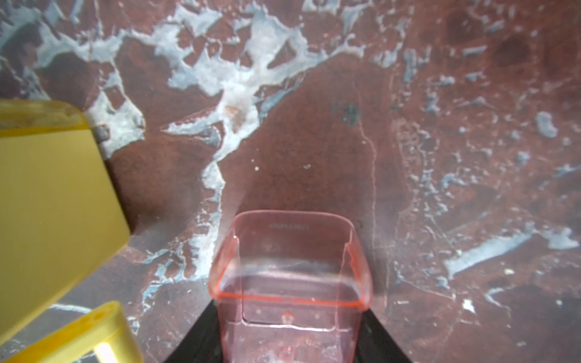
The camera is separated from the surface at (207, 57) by 0.074 meters.
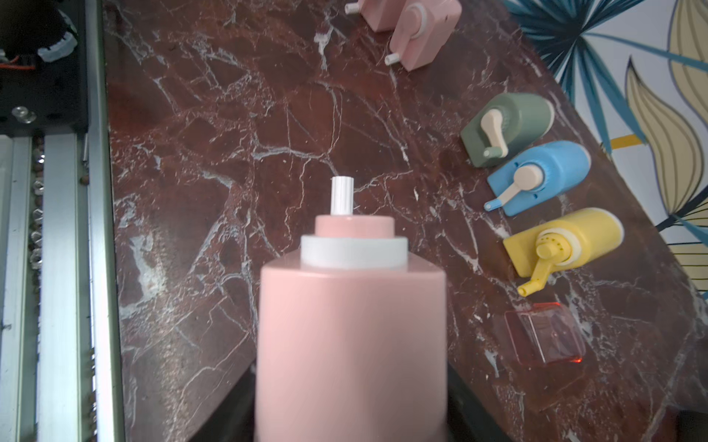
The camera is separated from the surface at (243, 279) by 0.222 meters.
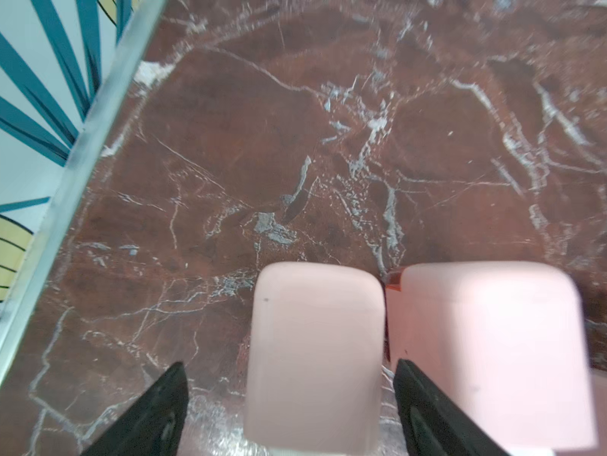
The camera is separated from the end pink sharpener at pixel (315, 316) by 0.099 meters.
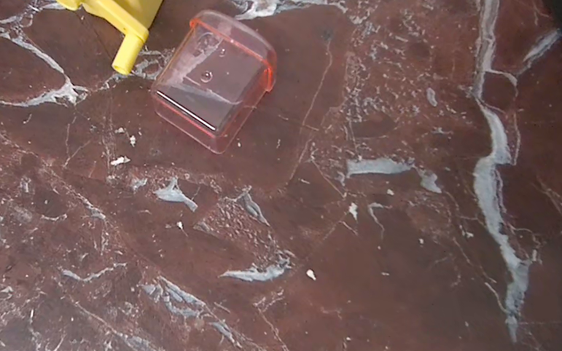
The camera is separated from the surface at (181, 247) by 0.271 meters.
